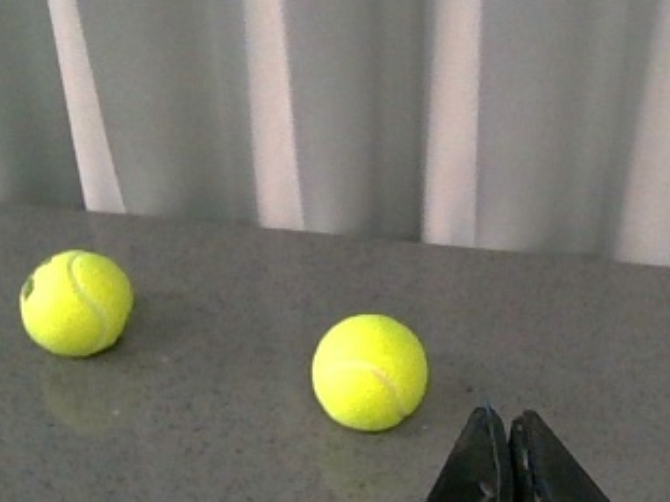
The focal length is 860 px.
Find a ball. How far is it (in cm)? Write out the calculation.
Position in the image: (369, 371)
Edge pixels: (313, 372), (427, 372)
Apparent size = 427 - 313 = 114 px
True size ~ 6.6 cm
Depth = focal length * true size / apparent size = 860 * 6.6 / 114 = 49.8 cm
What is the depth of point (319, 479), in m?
0.475
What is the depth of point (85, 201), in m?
0.734
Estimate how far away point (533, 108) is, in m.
0.634
